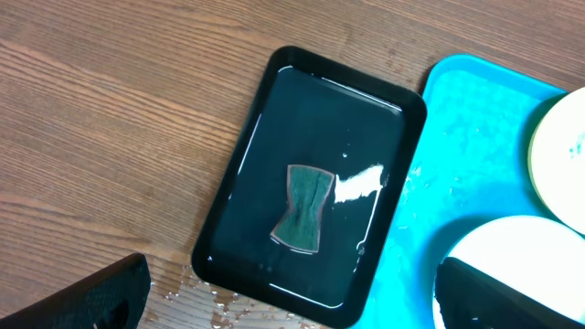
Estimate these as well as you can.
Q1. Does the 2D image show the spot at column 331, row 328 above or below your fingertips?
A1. The spot at column 331, row 328 appears below the fingertips in the 2D image.

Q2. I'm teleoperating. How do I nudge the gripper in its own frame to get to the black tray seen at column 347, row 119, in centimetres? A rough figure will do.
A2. The fingertips will meet the black tray seen at column 347, row 119 after a gripper-frame move of 6cm to the right, 4cm down and 28cm forward.

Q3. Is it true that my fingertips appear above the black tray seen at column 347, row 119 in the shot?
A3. No.

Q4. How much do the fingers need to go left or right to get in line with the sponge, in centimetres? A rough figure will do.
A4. 1cm to the right to line up with the sponge.

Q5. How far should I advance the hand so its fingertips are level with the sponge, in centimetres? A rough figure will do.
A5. Estimated 20cm.

